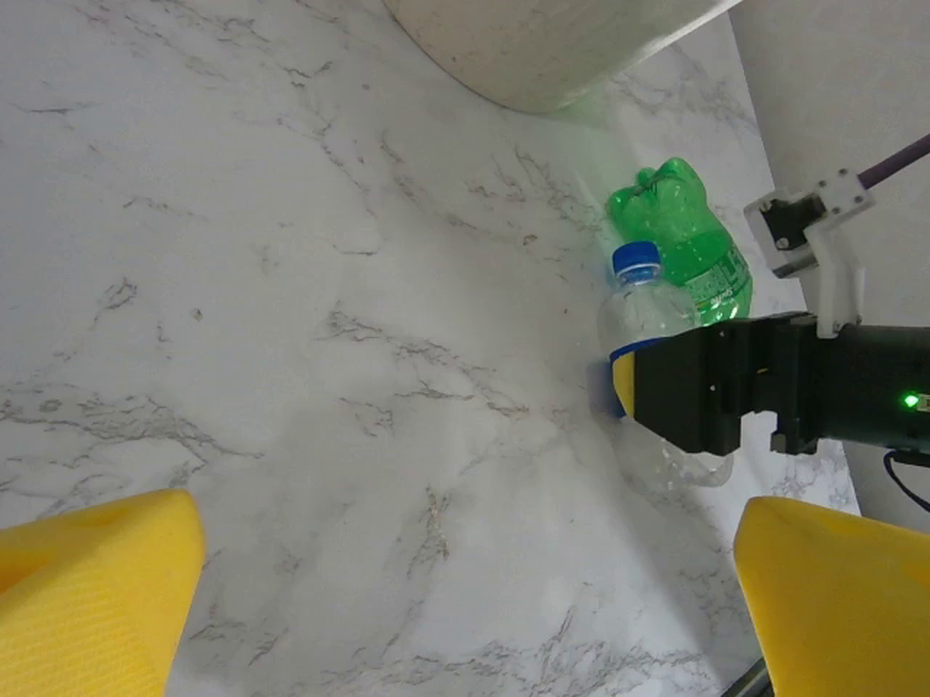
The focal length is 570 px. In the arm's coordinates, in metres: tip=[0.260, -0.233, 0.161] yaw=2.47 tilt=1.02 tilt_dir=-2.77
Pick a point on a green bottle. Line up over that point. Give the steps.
Green bottle: pixel (683, 241)
Spot straight below the gripper: (210, 520)
Offset right in the picture ~ 0.252 m
Offset up in the picture ~ 0.178 m
Picture right, in the arm's axes = (cos(yaw), sin(yaw)) = (cos(2.47), sin(2.47)) = (-0.783, 0.622)
Picture up, in the arm's axes = (-sin(yaw), cos(yaw)) = (-0.622, -0.783)
Move = offset right * picture right + offset up * picture up = 0.252 * (-0.783, 0.622) + 0.178 * (-0.622, -0.783) = (-0.308, 0.017) m
Target = tip + move = (0.260, -0.233) + (-0.308, 0.017) = (-0.048, -0.216) m
Length of the move = sqrt((-0.308)**2 + 0.017**2) = 0.308 m
Lined up to begin with (within 0.02 m)? 0.308 >= 0.02, so no
